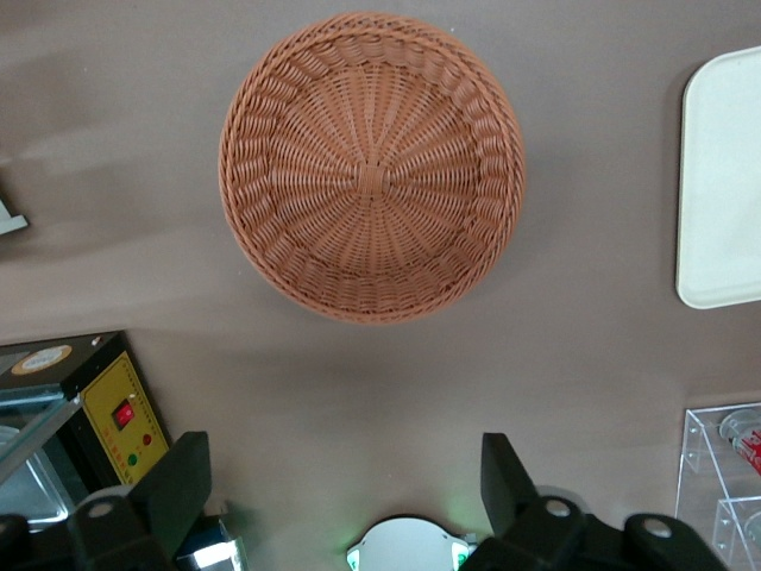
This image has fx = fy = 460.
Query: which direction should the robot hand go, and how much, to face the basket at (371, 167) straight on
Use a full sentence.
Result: To line the gripper up with the basket at (371, 167), it should move 0.2cm right and 12.7cm up.
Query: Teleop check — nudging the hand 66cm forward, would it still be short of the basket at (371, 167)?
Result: No.
